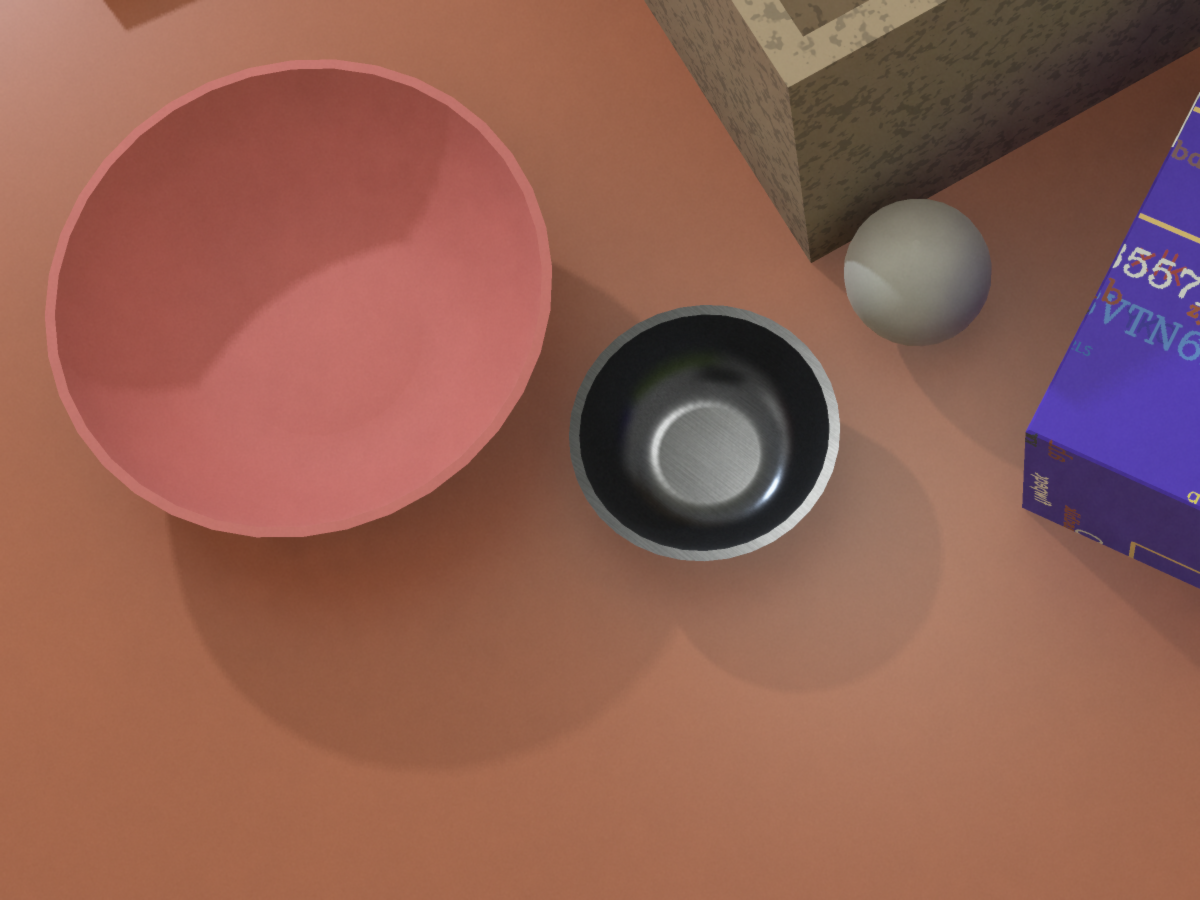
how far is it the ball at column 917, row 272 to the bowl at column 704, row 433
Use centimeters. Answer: Approx. 8.1cm
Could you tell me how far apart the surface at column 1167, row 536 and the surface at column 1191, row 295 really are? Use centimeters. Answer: Approx. 6.7cm
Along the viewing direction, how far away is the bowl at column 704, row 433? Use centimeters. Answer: Approx. 90.4cm
